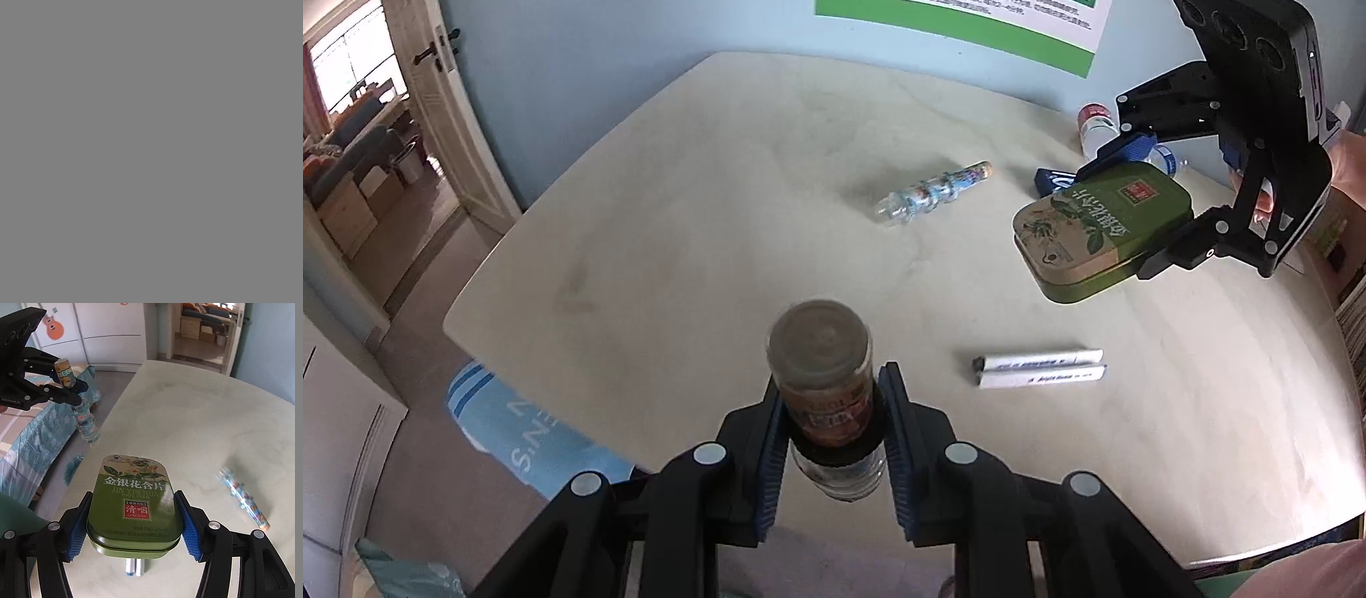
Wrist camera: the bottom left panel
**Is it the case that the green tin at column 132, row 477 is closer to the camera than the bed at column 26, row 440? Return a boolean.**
True

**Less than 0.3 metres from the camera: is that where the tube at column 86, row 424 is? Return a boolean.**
True

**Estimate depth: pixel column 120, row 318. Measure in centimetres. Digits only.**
130.2

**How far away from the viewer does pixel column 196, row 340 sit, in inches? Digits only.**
107.8

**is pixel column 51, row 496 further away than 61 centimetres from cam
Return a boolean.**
True

